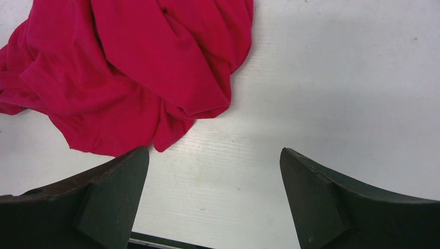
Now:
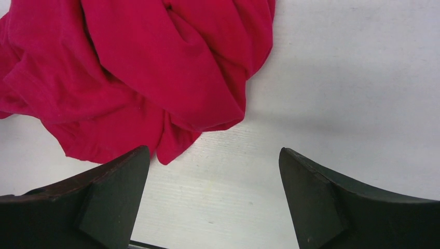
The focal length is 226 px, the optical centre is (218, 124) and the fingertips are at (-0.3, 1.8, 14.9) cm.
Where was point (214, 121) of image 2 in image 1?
[204, 107]
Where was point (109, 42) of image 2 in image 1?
[114, 40]
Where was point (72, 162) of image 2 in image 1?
[75, 154]
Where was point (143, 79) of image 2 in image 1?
[142, 70]
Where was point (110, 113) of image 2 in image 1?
[112, 105]
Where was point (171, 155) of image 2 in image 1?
[166, 143]
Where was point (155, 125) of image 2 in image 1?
[152, 116]
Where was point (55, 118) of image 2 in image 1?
[63, 109]
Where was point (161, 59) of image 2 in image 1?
[158, 53]
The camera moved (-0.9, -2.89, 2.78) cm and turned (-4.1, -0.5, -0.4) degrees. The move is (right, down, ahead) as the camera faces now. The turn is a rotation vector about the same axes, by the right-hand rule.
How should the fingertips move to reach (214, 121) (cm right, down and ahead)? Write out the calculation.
Match in image 1: (204, 107)
Lens distortion: small
Without the rotation = (204, 107) rotated by (4.1, 0.5, 0.4) degrees = (206, 91)
Shift in y = 91 - 121 = -30 px
Pixels from centre = 91 - 124 = -33 px
Depth = (focal length * move down - pixels from centre * move ahead) / shift = (226 * (-2.89) - (-33) * 2.78) / (-30) = (-653.14 - (-91.74)) / (-30) = -561.4 / (-30) = 18.7 cm
Right of the camera = (x - centre x) * depth / focal length = (214 - 218) * 18.7 / 226 = -0.3 cm
Down from the camera = (y - centre y) * depth / focal length = (121 - 124) * 18.7 / 226 = -0.2 cm
Offset = (right, down, depth) - fingertips = (-0.3, -0.2, 18.7) - (-0.3, 1.8, 14.9) = (0.0, -2.0, 3.8) cm
Between the fingers? no
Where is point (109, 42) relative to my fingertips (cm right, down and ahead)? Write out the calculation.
Match in image 1: (114, 40)
Lens distortion: small
Without the rotation = (114, 40) rotated by (4.1, 0.5, 0.4) degrees = (114, 21)
Shift in y = 21 - 42 = -21 px
Pixels from centre = 21 - 124 = -103 px
Depth = (focal length * move down - pixels from centre * move ahead) / shift = (226 * (-2.89) - (-103) * 2.78) / (-21) = (-653.14 - (-286.34)) / (-21) = -366.8 / (-21) = 17.5 cm
Right of the camera = (x - centre x) * depth / focal length = (109 - 218) * 17.5 / 226 = -8.4 cm
Down from the camera = (y - centre y) * depth / focal length = (42 - 124) * 17.5 / 226 = -6.3 cm
Offset = (right, down, depth) - fingertips = (-8.4, -6.3, 17.5) - (-0.3, 1.8, 14.9) = (-8.1, -8.1, 2.6) cm
Between the fingers? no
